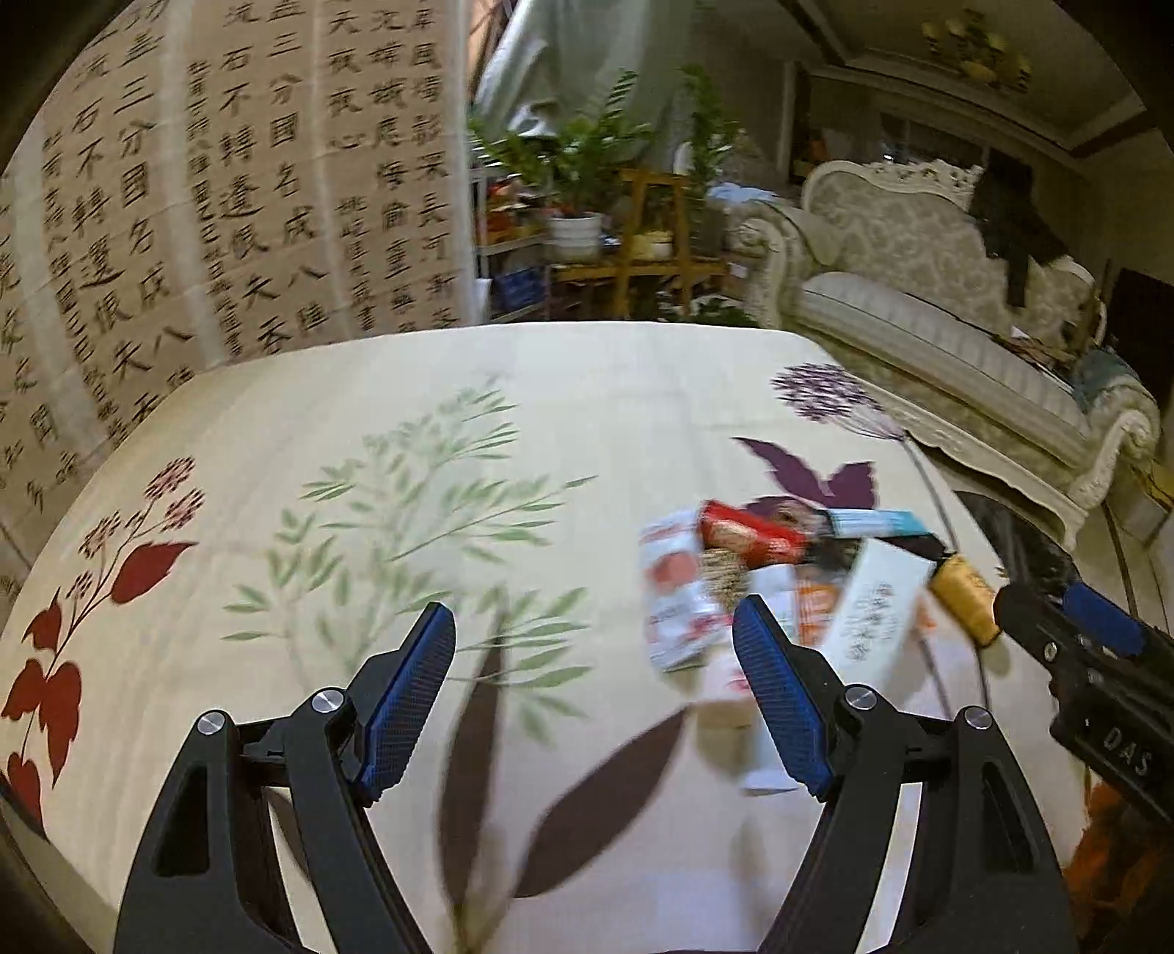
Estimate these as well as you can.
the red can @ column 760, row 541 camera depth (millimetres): 190
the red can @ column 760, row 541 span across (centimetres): 2
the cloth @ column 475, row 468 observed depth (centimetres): 26
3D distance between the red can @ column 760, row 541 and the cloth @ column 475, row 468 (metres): 0.16
